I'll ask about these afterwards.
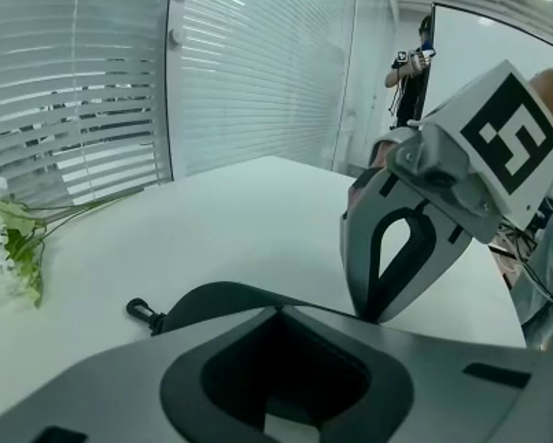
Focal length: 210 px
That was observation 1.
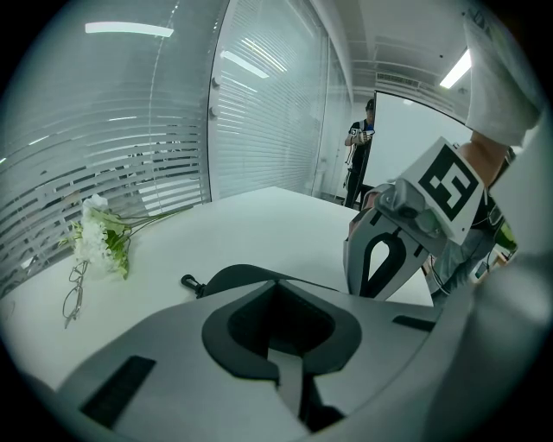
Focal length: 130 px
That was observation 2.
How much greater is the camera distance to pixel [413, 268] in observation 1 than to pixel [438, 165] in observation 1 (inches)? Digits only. 1.7
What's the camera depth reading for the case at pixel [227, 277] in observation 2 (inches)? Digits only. 5.2
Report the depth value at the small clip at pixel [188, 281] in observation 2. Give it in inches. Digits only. 5.7
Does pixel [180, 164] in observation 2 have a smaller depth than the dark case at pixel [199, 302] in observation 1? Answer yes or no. no
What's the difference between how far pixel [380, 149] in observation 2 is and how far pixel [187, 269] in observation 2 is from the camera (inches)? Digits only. 29.7
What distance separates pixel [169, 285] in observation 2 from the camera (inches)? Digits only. 5.4
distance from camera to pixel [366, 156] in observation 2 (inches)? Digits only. 39.7
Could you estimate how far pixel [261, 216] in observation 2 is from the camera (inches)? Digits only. 14.1
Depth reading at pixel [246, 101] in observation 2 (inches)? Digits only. 14.8
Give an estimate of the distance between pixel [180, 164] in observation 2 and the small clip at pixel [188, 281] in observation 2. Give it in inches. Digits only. 12.3
